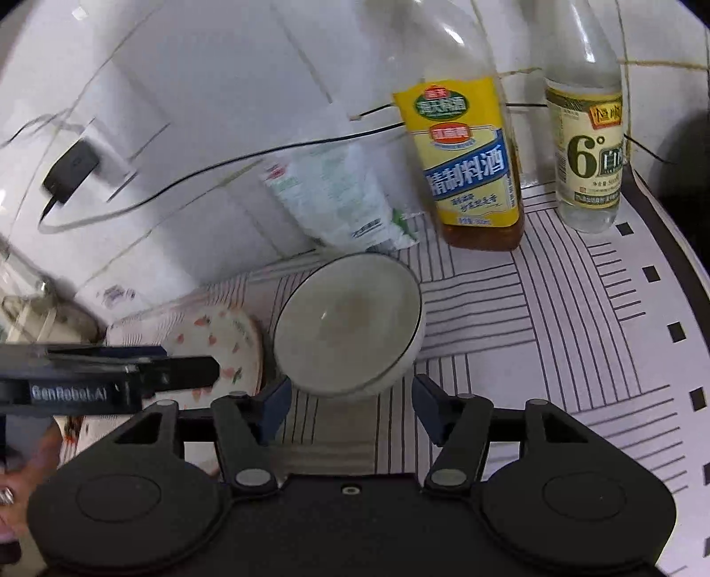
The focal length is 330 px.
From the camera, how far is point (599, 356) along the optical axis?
0.593 feet

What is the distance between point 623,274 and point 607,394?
0.106 m

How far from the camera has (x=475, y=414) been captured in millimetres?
83

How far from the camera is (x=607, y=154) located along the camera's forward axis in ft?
0.550

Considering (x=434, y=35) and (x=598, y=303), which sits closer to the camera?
(x=434, y=35)

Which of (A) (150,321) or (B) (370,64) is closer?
(B) (370,64)

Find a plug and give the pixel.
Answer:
(71, 171)

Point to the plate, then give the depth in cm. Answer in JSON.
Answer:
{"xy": [218, 342], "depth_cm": 34.1}

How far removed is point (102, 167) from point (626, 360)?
1.801 feet

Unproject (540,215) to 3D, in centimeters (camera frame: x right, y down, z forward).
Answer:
(18.4, -8.8, 27.6)

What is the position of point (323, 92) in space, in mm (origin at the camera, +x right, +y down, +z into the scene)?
(-26, -187, 244)

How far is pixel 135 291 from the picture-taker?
466 mm

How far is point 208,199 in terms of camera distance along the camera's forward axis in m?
0.343

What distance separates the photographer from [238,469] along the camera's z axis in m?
0.058

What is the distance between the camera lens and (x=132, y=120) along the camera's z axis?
0.250 meters

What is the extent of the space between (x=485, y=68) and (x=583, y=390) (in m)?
0.220

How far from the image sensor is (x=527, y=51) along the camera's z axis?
187mm

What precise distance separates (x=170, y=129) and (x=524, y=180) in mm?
373

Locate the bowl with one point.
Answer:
(346, 324)

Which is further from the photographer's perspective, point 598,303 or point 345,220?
point 345,220
